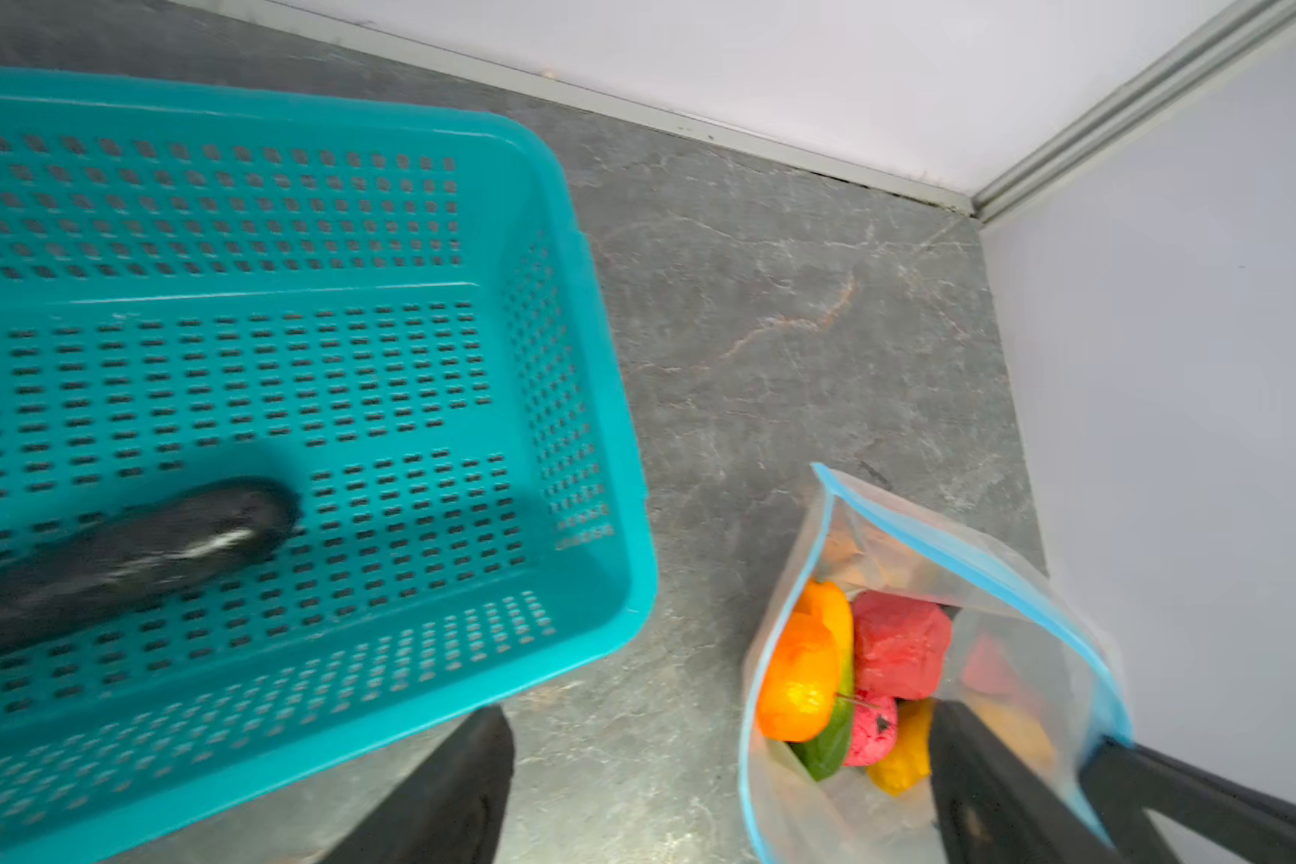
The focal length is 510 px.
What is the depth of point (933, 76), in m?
0.478
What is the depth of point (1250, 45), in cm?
44.5
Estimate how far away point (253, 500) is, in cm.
25.0
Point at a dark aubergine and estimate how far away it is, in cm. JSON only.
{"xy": [172, 544], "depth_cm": 23.3}
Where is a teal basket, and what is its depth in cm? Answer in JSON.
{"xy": [288, 288], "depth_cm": 29.6}
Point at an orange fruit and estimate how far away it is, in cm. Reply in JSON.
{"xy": [803, 673], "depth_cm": 25.2}
